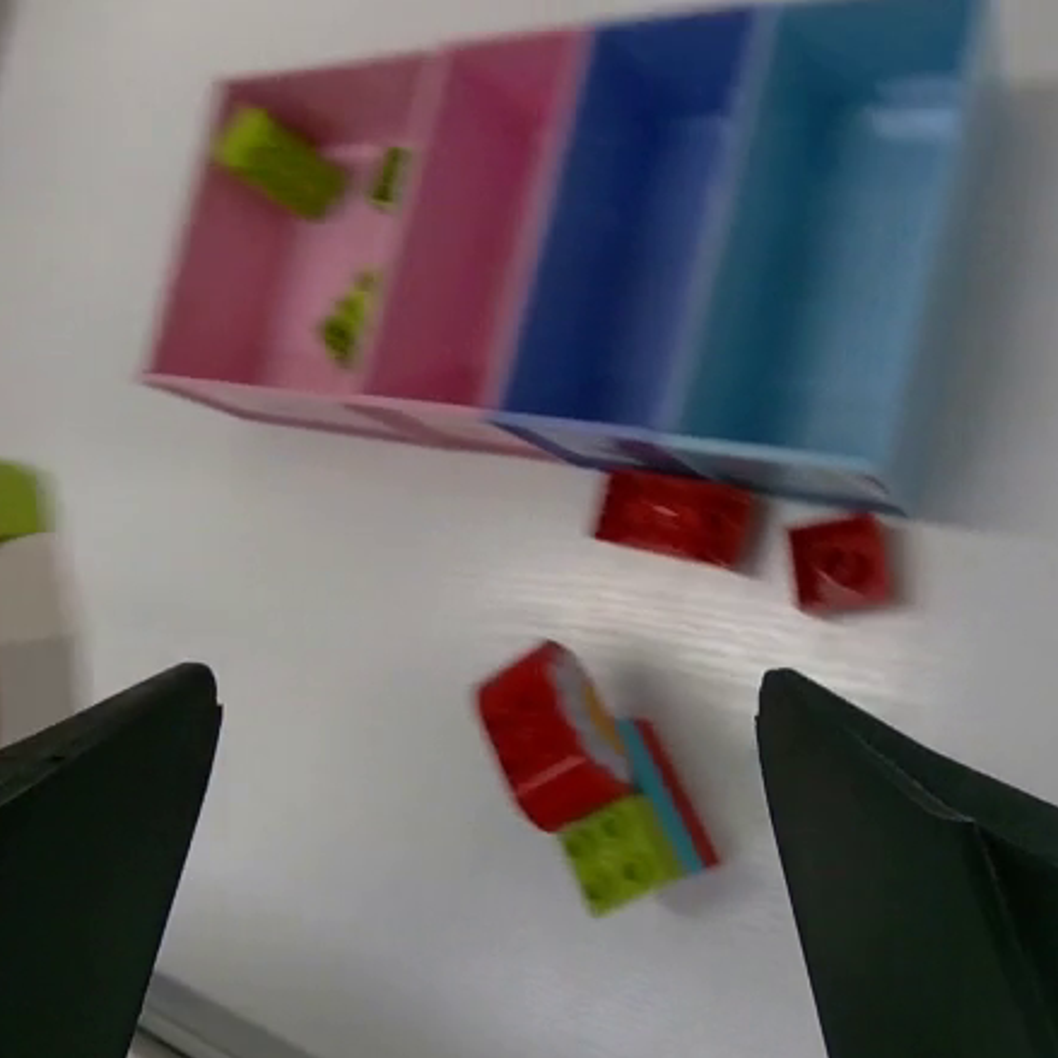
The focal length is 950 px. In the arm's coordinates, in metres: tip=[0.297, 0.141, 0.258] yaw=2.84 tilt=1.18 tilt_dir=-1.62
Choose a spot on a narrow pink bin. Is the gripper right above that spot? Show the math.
Narrow pink bin: pixel (480, 112)
Spot straight below the gripper: (853, 748)
Offset right in the image ~ -0.131 m
Offset up in the image ~ 0.290 m
Image right, in the arm's axes = (cos(yaw), sin(yaw)) = (cos(2.84), sin(2.84)) = (-0.955, 0.297)
Image up, in the arm's axes = (-sin(yaw), cos(yaw)) = (-0.297, -0.955)
Move = offset right * image right + offset up * image up = -0.131 * (-0.955, 0.297) + 0.290 * (-0.297, -0.955) = (0.039, -0.316) m
Target = tip + move = (0.297, 0.141) + (0.039, -0.316) = (0.336, -0.175) m
Length of the move = sqrt(0.039**2 + (-0.316)**2) = 0.318 m
Lined up (within 0.02 m)? 0.318 >= 0.02, so no
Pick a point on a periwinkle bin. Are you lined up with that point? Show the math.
Periwinkle bin: pixel (668, 244)
Spot straight below the gripper: (853, 748)
Offset right in the image ~ -0.059 m
Offset up in the image ~ 0.218 m
Image right, in the arm's axes = (cos(yaw), sin(yaw)) = (cos(2.84), sin(2.84)) = (-0.955, 0.297)
Image up, in the arm's axes = (-sin(yaw), cos(yaw)) = (-0.297, -0.955)
Move = offset right * image right + offset up * image up = -0.059 * (-0.955, 0.297) + 0.218 * (-0.297, -0.955) = (-0.008, -0.226) m
Target = tip + move = (0.297, 0.141) + (-0.008, -0.226) = (0.289, -0.085) m
Length of the move = sqrt((-0.008)**2 + (-0.226)**2) = 0.226 m
Lined up (within 0.02 m)? 0.226 >= 0.02, so no
